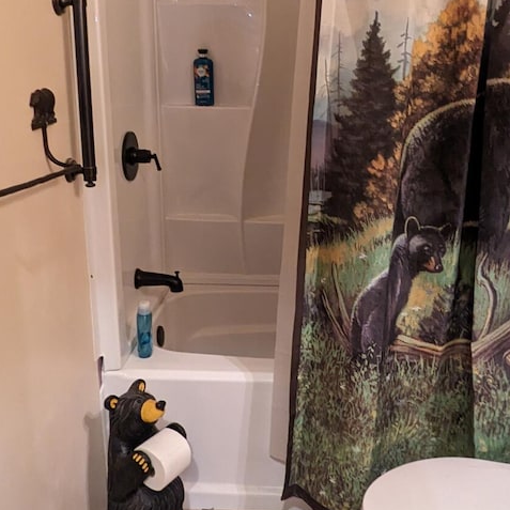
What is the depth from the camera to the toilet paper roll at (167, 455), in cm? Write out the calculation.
Edges: (144, 484), (191, 449)
Actual size parallel to the image plane ≈ 14.7 cm
Size in pixels = √((191 − 144)² + (484 − 449)²) = 59 px
Focal length ≈ 600 px
Distance from the camera = focal length × actual size / size in pixels = 600 × 14.7 / 59 = 149.5 cm
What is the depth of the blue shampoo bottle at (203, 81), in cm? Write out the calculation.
Edges: (203, 47), (204, 107)
Actual size parallel to the image plane ≈ 23.4 cm
Size in pixels = √((204 − 203)² + (107 − 47)²) = 60 px
Distance from the camera = focal length × actual size / size in pixels = 600 × 23.4 / 60 = 234.0 cm
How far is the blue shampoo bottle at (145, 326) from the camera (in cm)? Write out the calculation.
Edges: (144, 301), (144, 359)
Actual size parallel to the image plane ≈ 16.8 cm
Size in pixels = 359 − 301 = 58 px
Distance from the camera = focal length × actual size / size in pixels = 600 × 16.8 / 58 = 173.8 cm
